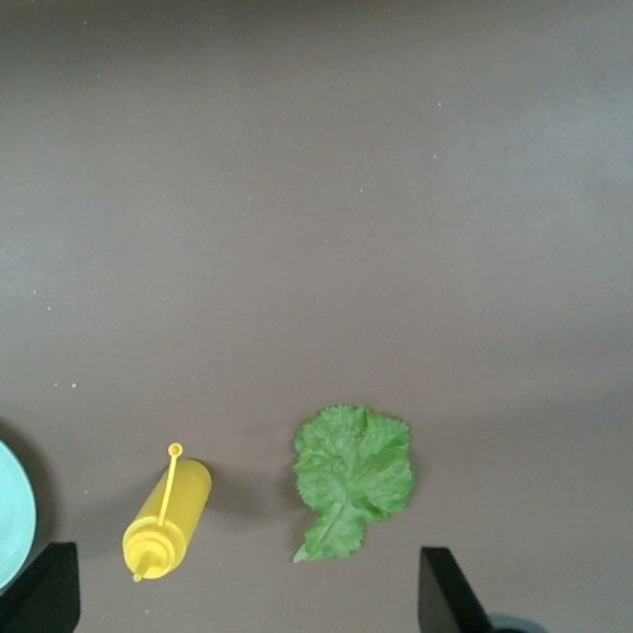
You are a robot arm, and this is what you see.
Input: Is the yellow plastic squeeze bottle near 157,540 left or right of the robot hand?
Output: Left.
Input: If we only count the gripper's forward direction, how far is the yellow plastic squeeze bottle near 157,540 from the fingertips? Roughly is fine.
Output: Approximately 10 inches.
Input: Are the gripper fingertips closer than 8 inches to the green lettuce leaf near 354,472? Yes or no?
Output: No.
